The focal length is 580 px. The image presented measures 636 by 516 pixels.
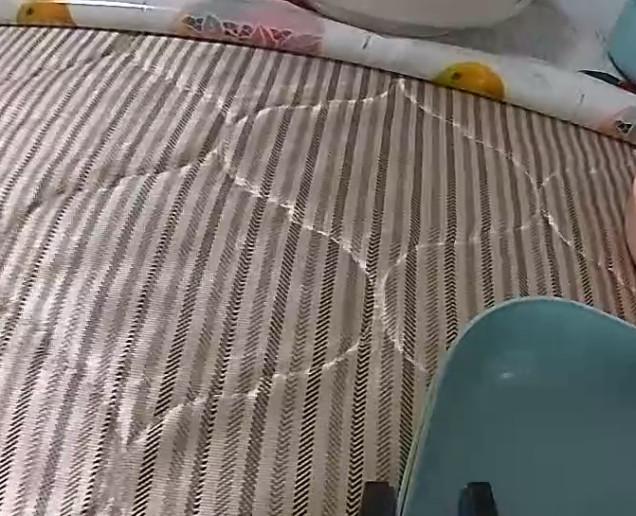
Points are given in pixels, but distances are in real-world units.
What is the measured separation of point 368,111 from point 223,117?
2.83 inches

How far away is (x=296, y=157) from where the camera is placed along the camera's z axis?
10.21 inches

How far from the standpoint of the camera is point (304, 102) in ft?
0.94

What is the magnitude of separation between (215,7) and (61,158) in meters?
0.12

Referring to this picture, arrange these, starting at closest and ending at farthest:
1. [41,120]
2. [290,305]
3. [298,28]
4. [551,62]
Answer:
1. [290,305]
2. [41,120]
3. [298,28]
4. [551,62]

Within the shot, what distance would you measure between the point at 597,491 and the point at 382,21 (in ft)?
0.83

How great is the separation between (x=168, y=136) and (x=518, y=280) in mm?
167

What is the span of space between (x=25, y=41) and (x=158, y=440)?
257mm

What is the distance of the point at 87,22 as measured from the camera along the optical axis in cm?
30.1

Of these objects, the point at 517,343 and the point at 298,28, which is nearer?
the point at 517,343

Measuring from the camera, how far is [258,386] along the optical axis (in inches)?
7.36

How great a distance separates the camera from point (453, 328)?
0.21 m

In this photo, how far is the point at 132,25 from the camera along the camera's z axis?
301 millimetres

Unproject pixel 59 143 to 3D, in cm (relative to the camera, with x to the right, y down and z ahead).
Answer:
(-12.0, -5.5, 24.6)

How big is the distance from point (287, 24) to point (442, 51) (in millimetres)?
84

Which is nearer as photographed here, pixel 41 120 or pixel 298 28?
pixel 41 120

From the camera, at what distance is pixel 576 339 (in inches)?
6.85

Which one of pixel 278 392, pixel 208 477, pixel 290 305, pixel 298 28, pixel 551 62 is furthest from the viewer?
pixel 551 62

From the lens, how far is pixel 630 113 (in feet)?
0.99

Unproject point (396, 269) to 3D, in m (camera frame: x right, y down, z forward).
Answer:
(0.031, 0.004, 0.227)

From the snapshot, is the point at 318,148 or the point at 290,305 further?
the point at 318,148

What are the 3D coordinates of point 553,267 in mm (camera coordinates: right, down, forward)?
(102, 2, 240)

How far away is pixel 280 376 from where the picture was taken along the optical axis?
0.19 metres
